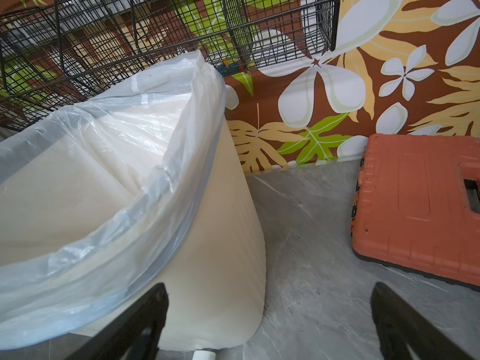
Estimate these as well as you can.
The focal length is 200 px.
Question: From the tips of the fingers, how far forward along the approach axis is the orange-red tool case at (418, 229)? Answer in a sentence.
Answer: To be level with the orange-red tool case at (418, 229), the gripper must still advance 172 mm.

Question: Which way is the orange-red tool case at (418, 229) from the gripper, left or right? Answer in a sentence.
Answer: The lateral correction needed for the orange-red tool case at (418, 229) is to the right.

